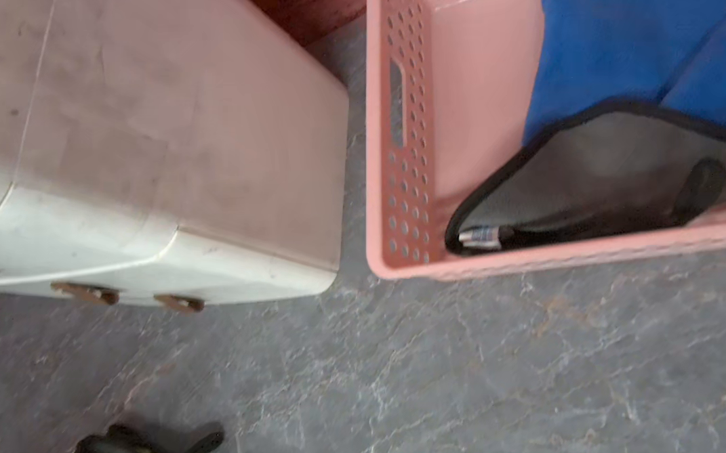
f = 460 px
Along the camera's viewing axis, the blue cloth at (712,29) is 27.4cm out.
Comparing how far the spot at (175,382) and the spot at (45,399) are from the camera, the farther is the spot at (45,399).
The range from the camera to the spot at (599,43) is 31.1cm.
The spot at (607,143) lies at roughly 26.9cm from the camera.
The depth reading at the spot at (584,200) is 26.6cm.
